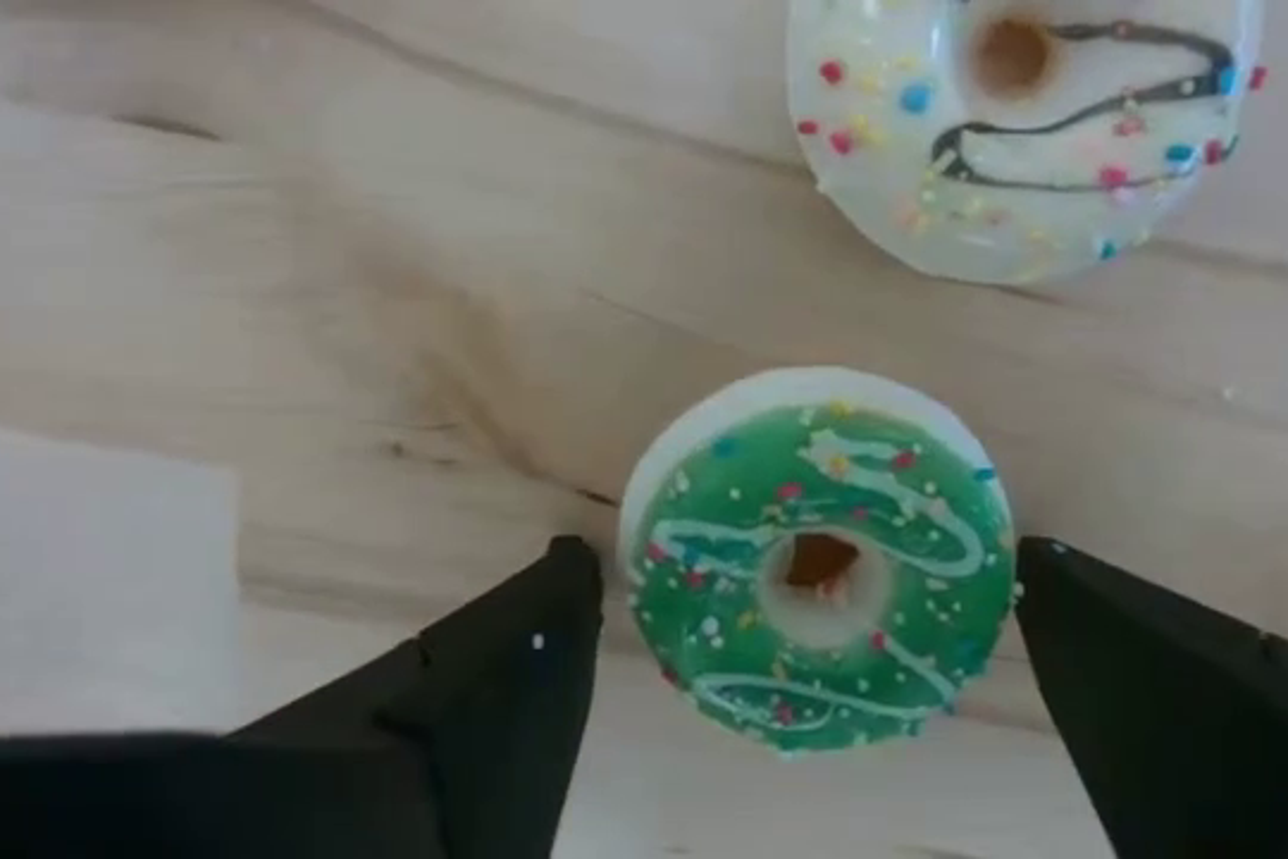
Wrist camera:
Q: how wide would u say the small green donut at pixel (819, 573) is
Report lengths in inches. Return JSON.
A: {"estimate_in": 1.8}
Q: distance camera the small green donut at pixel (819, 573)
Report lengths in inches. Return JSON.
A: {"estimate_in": 3.9}
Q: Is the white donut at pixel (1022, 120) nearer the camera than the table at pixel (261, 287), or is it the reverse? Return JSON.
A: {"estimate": "white donut"}
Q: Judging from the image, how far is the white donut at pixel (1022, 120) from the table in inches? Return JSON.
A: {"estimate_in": 3.8}
